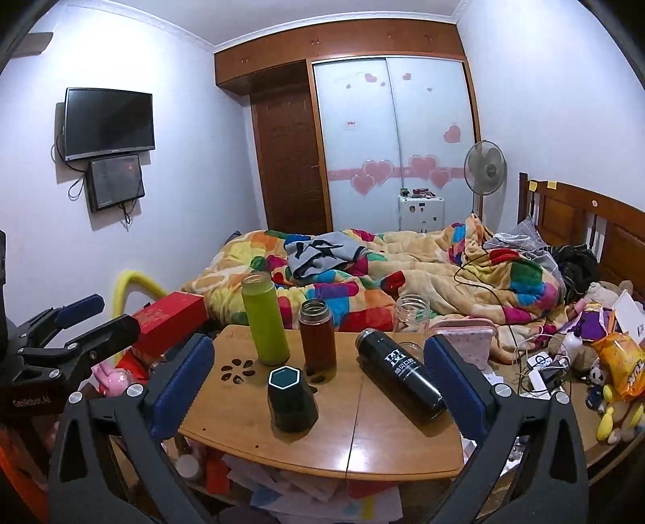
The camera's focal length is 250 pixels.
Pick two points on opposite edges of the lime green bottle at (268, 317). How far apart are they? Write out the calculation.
Actual size ≈ 6.1 cm
Endpoints: (248, 322), (280, 315)
Apparent size = √((280 − 248)² + (322 − 315)²) = 33 px
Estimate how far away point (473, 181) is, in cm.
151.5
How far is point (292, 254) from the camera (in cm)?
113.1
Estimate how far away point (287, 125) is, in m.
2.677
